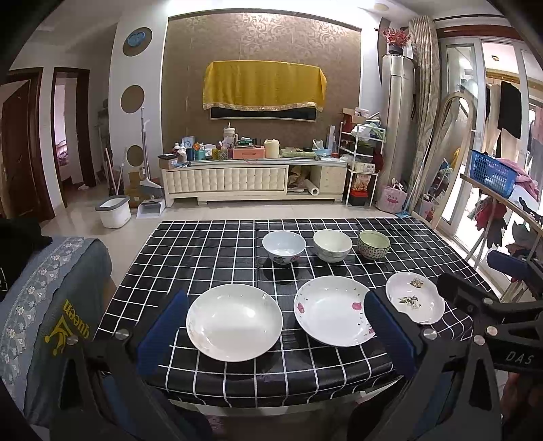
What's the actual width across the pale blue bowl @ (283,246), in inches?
4.4 in.

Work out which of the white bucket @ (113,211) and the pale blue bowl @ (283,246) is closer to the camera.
The pale blue bowl.

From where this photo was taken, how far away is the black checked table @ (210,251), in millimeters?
579 mm.

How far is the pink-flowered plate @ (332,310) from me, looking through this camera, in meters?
0.408 m.

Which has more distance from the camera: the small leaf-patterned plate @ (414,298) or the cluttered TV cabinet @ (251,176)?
The cluttered TV cabinet.

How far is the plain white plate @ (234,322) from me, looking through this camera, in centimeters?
37.2 cm.

